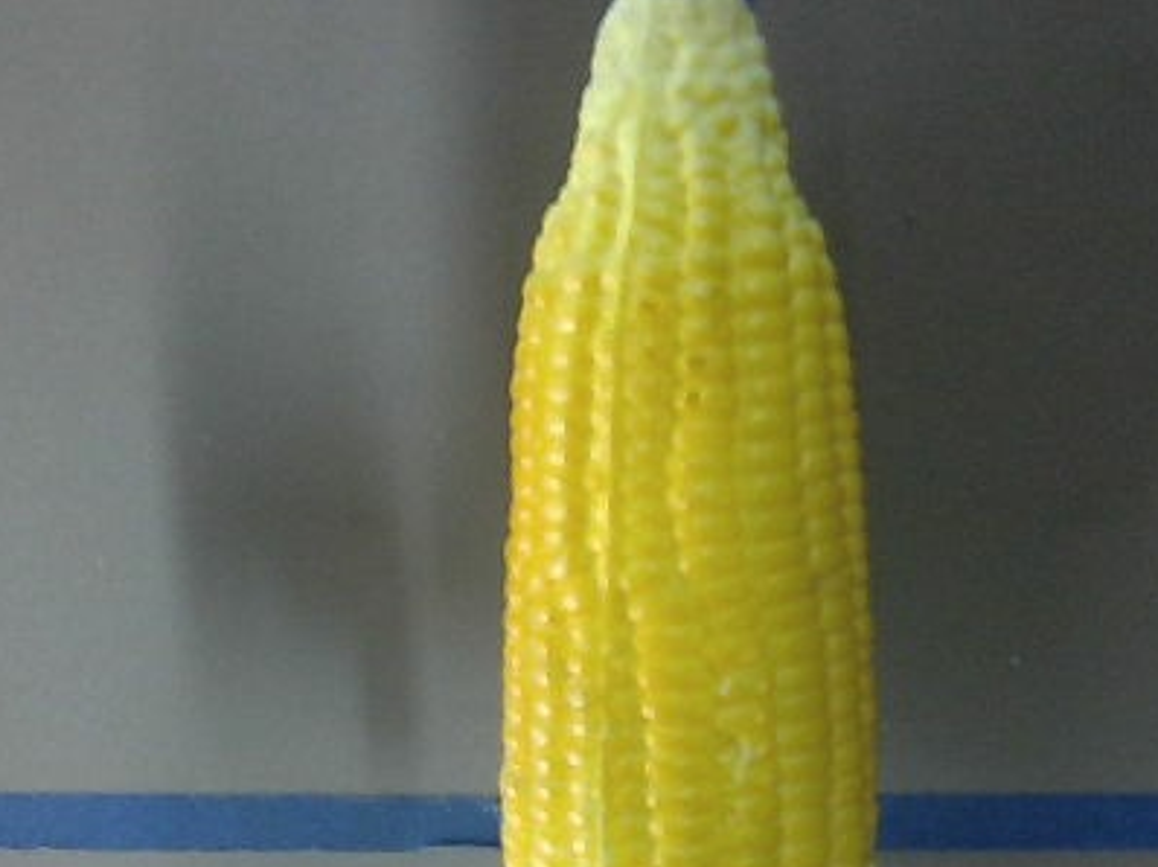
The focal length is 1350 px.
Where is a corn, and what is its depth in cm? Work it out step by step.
Pixel: (691, 699)
Endpoints: (507, 597), (865, 597)
Size in pixels = 865 - 507 = 358 px
Physical size ~ 4.4 cm
Distance = focal length * physical size / size in pixels = 1350 * 4.4 / 358 = 16.6 cm
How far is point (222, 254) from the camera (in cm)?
19.2
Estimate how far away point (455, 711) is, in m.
0.211
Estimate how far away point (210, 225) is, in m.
0.191
